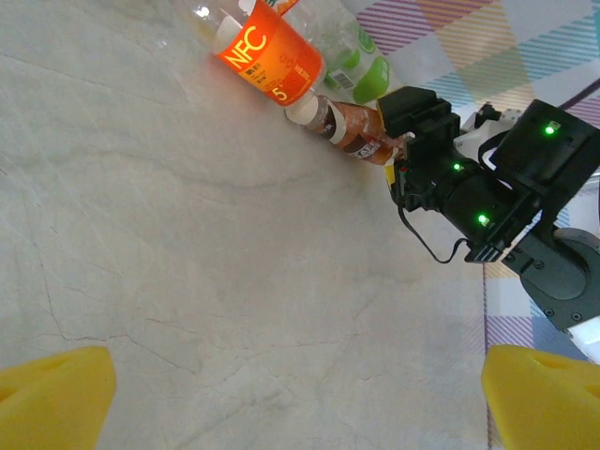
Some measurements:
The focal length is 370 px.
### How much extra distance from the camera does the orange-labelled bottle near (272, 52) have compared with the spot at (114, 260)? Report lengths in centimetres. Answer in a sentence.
Subtracting the depth of the spot at (114, 260) from that of the orange-labelled bottle near (272, 52) gives 6.1 cm.

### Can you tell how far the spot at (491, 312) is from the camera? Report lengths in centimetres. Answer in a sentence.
In this image, the depth of the spot at (491, 312) is roughly 83.2 cm.

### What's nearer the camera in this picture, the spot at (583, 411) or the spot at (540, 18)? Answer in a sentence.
Of the spot at (583, 411) and the spot at (540, 18), the camera is closer to the spot at (583, 411).

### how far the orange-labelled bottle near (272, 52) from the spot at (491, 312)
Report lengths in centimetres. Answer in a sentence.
The distance of the orange-labelled bottle near (272, 52) from the spot at (491, 312) is about 78.9 cm.

